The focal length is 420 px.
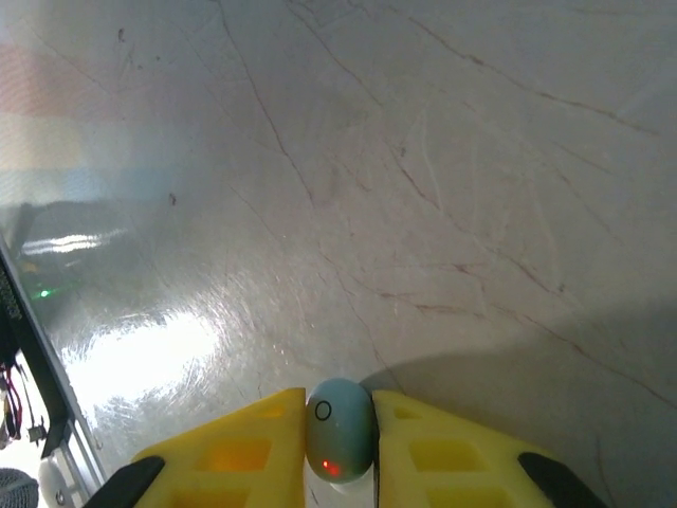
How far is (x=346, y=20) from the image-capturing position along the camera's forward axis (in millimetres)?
84

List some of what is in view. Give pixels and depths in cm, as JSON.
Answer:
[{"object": "tiny mint plastic earbud", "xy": [340, 429], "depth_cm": 8.3}, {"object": "grey table", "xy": [317, 159], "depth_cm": 9.5}]

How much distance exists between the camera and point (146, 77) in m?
0.14

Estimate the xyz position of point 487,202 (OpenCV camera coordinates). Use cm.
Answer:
(2.7, -0.9, 7.2)

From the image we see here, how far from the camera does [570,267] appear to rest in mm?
66

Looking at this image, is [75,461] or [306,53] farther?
[75,461]

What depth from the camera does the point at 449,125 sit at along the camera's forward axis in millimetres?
74

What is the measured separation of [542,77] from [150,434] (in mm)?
195

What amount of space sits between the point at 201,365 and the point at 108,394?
98 millimetres

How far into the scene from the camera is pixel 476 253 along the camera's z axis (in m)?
0.07

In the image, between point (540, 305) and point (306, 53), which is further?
point (306, 53)

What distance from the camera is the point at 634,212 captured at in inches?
2.33

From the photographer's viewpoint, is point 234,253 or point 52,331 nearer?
point 234,253

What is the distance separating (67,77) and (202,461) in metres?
0.18

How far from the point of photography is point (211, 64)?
113 millimetres

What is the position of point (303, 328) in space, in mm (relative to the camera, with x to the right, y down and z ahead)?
(-8, 19, 107)

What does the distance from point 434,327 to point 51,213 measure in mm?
217

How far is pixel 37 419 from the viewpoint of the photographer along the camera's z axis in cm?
27.1
